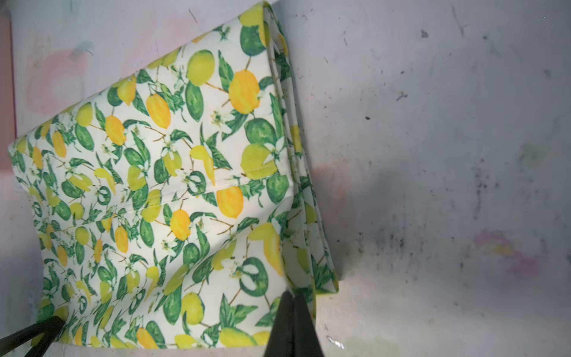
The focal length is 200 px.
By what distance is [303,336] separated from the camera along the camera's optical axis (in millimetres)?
68

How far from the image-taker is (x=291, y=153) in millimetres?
131

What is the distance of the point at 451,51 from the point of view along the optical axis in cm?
10.7

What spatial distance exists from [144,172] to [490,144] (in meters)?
0.251

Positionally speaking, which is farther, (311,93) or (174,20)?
(174,20)

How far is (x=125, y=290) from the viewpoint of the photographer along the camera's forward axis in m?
0.210

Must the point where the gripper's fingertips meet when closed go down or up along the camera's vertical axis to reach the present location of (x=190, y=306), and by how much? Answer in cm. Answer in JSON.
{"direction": "down", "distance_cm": 2.2}

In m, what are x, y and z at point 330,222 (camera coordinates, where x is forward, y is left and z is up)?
(0.130, -0.026, -0.022)

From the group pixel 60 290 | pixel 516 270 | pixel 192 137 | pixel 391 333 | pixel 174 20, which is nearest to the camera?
pixel 516 270

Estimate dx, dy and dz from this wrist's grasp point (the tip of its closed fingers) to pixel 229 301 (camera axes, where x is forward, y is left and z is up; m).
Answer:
(0.018, 0.033, -0.010)

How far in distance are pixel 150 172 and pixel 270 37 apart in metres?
0.150

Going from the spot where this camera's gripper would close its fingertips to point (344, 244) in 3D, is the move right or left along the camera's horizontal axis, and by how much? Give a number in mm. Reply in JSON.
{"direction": "right", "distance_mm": 35}

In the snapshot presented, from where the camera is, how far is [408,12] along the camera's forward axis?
0.114 metres

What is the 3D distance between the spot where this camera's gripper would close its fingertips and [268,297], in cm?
1.3

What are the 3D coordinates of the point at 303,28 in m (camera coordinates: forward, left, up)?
(0.137, -0.009, 0.101)

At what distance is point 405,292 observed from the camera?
4.53 inches

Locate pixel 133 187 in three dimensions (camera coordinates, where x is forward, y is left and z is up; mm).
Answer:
(197, 155, -1)

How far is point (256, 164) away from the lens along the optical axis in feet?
0.458

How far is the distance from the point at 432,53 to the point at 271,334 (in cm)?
14.7

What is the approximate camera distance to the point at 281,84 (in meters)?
0.138

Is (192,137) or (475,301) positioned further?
(192,137)

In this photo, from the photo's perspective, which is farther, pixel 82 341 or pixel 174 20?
pixel 82 341

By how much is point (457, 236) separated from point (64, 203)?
0.393 meters

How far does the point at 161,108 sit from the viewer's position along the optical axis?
161mm

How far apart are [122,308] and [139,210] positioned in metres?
0.088

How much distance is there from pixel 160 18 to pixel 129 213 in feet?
0.588

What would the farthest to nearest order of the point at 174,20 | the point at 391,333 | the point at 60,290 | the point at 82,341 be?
1. the point at 60,290
2. the point at 82,341
3. the point at 174,20
4. the point at 391,333
